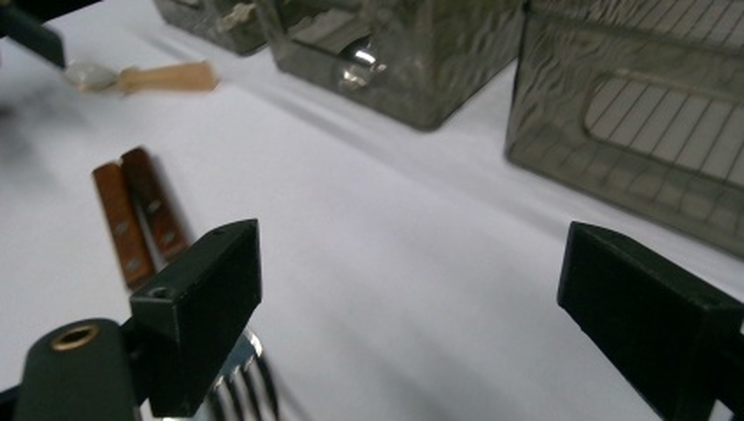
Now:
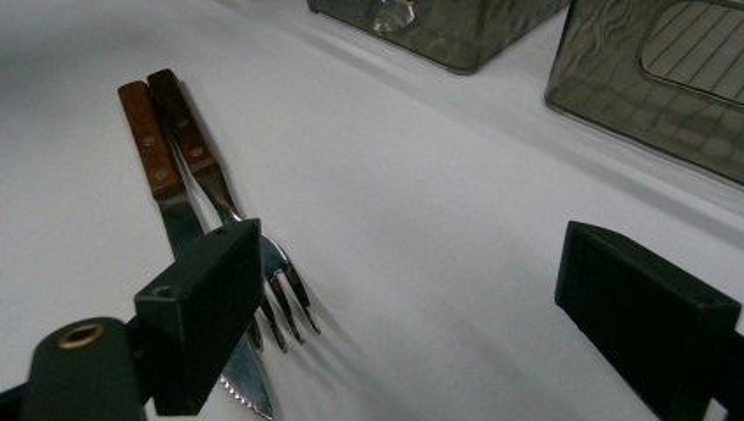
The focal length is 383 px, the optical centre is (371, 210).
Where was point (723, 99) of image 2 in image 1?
[665, 160]
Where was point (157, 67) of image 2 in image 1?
[130, 144]
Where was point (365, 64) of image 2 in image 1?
[332, 125]
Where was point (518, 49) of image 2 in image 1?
[479, 100]
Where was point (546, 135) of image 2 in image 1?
[507, 193]
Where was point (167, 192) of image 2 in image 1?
[140, 282]
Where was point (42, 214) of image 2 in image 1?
[19, 312]
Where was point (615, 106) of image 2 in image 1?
[569, 163]
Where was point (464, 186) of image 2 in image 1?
[428, 255]
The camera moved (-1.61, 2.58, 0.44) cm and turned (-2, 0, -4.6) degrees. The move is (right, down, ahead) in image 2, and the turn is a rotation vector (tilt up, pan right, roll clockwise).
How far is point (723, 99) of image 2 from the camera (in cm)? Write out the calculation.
In image 1: (665, 160)
Lens distortion: small
With the camera's turn undone = (665, 160) rotated by (2, 0, 4.6) degrees = (670, 170)
Parallax in y = 170 - 99 = 71 px
Pixels from centre = 170 - 210 = -40 px
Depth = (focal length · move down - pixels from centre · move ahead) / parallax = (383 · 2.58 - (-40) · 0.44) / 71 = (988.14 - (-17.6)) / 71 = 1005.74 / 71 = 14.2 cm
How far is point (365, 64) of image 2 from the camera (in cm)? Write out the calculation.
In image 1: (332, 125)
Lens distortion: small
With the camera's turn undone = (332, 125) rotated by (2, 0, 4.6) degrees = (339, 108)
Parallax in y = 108 - 64 = 44 px
Pixels from centre = 108 - 210 = -102 px
Depth = (focal length · move down - pixels from centre · move ahead) / parallax = (383 · 2.58 - (-102) · 0.44) / 44 = (988.14 - (-44.88)) / 44 = 1033.02 / 44 = 23.5 cm
